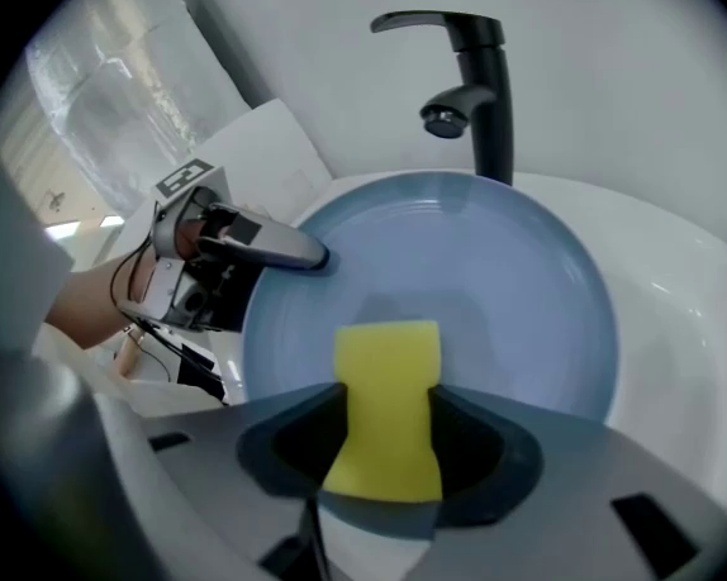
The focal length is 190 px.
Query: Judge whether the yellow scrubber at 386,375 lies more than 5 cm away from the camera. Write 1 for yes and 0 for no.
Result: 1
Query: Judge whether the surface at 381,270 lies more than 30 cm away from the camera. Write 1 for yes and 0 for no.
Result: 0
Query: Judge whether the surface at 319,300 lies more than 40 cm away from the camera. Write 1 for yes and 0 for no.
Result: 0
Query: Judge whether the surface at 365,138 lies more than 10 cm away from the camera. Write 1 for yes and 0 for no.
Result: 1
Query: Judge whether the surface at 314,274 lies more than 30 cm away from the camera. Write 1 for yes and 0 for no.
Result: 0
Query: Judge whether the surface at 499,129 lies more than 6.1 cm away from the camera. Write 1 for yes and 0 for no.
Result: 1
